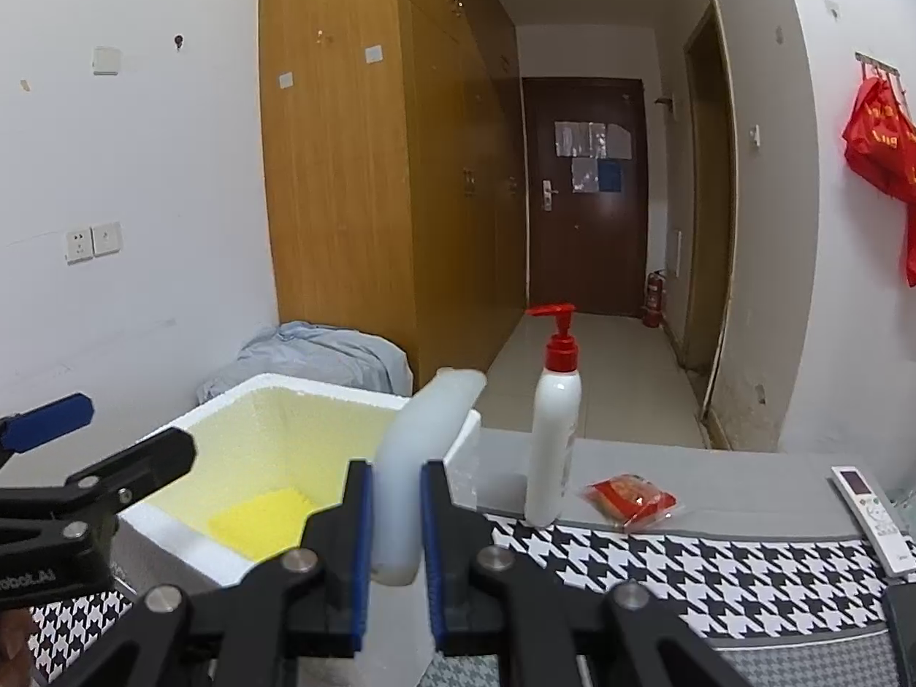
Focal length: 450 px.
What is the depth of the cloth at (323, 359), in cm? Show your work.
Physical span ~ 60.9 cm
Opposite edges: (231, 363), (405, 356)
Span in the image = sqrt((405 - 231)**2 + (363 - 356)**2) = 174 px
Distance from the camera = focal length * physical span / span in the image = 450 * 60.9 / 174 = 157.5 cm
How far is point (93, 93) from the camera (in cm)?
85.5
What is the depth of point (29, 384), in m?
0.84
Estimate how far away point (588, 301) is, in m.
3.61
